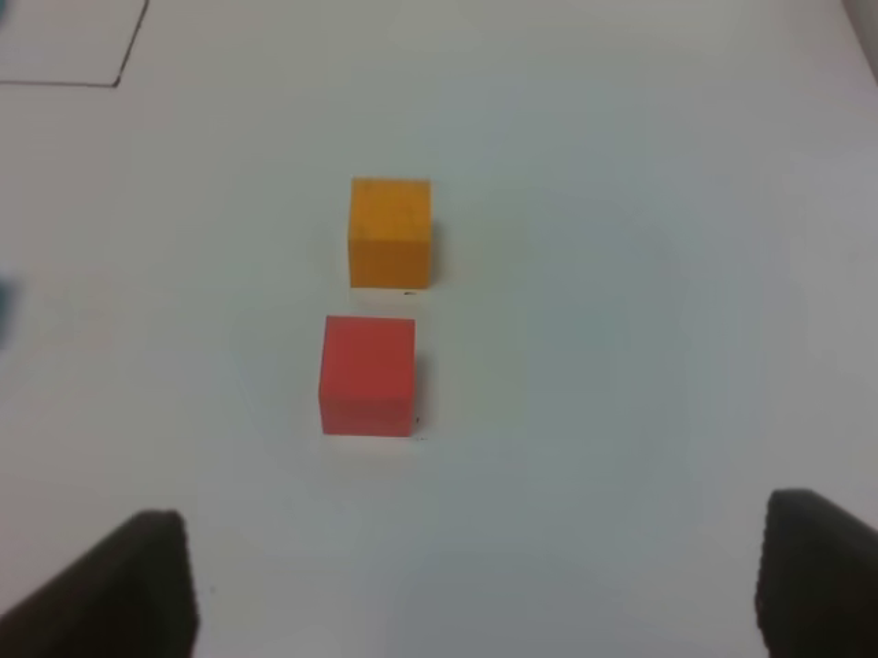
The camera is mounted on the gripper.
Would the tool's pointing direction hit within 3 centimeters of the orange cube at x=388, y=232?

no

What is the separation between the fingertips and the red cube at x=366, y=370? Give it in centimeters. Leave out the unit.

24.5

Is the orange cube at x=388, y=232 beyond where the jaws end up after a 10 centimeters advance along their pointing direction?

yes

